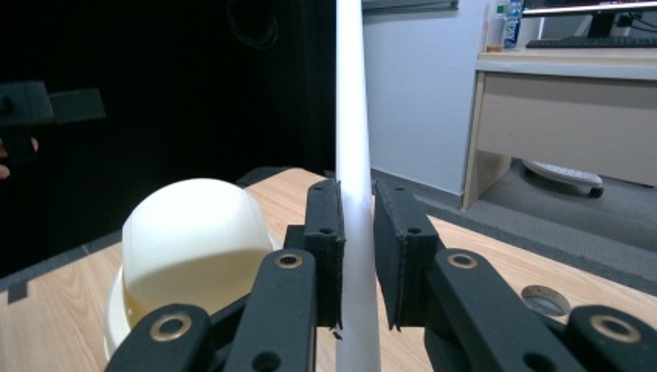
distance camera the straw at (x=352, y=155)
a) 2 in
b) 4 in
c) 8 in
b
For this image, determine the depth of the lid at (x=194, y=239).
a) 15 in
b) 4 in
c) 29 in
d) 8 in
d
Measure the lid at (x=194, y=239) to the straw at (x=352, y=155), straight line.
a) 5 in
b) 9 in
a
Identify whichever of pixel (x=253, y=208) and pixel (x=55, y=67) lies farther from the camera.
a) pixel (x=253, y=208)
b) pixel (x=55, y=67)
b
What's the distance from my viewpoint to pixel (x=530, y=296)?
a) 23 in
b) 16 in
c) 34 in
b
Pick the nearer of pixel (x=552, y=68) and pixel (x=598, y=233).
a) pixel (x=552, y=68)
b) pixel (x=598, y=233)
a
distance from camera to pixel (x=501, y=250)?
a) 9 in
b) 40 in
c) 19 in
c
